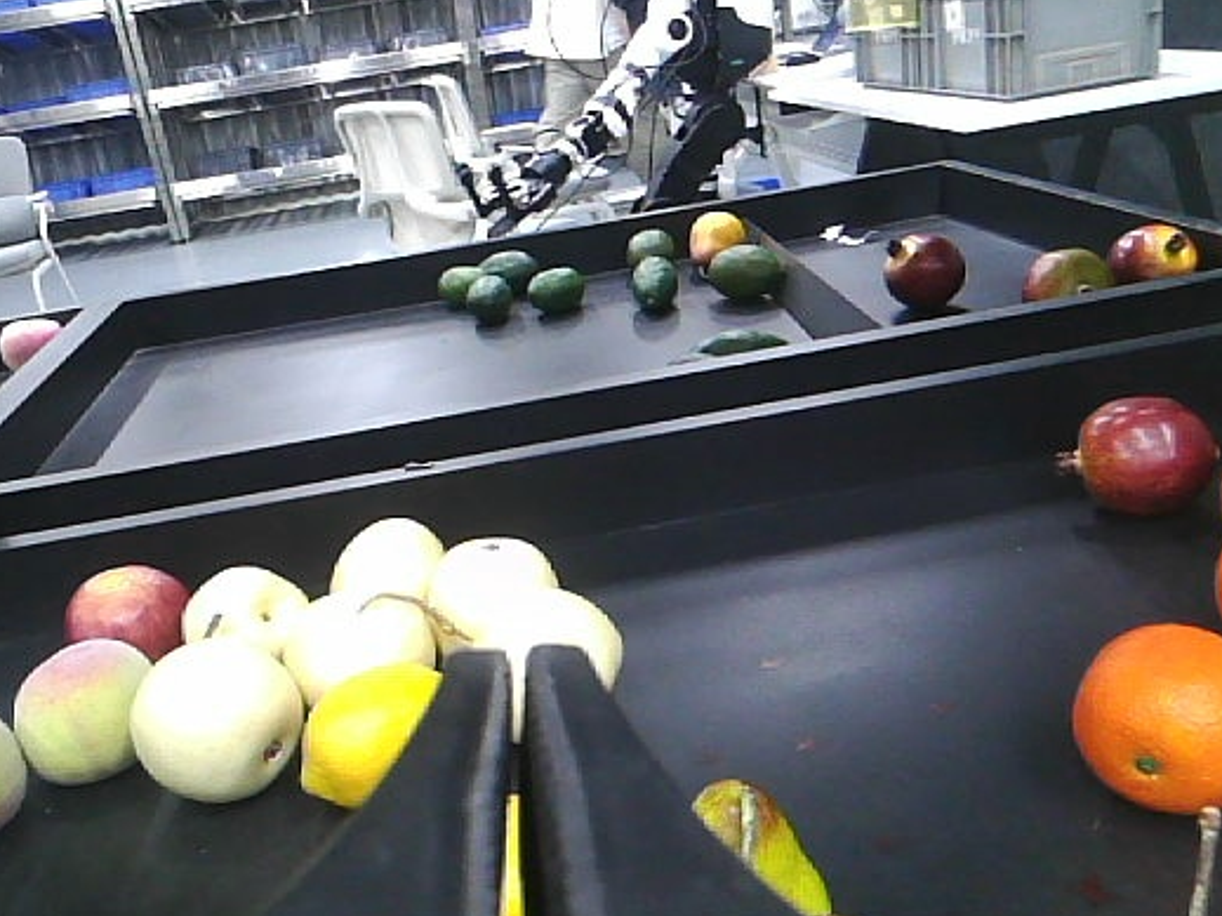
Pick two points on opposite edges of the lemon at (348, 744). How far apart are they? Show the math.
True size ≈ 7.3 cm
Opposite edges: (319, 796), (394, 665)
Size in the image = √((394 − 319)² + (796 − 665)²) = 151 px
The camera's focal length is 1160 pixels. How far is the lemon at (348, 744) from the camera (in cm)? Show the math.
Depth = focal length × true size ÷ size in the image = 1160 × 7.3 ÷ 151 = 56.1 cm
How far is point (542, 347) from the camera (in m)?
1.325
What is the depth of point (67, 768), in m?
0.640
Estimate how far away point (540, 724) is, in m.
0.100
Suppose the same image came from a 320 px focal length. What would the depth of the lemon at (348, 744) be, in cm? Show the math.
Depth = focal length × true size ÷ size in the image = 320 × 7.3 ÷ 151 = 15.5 cm
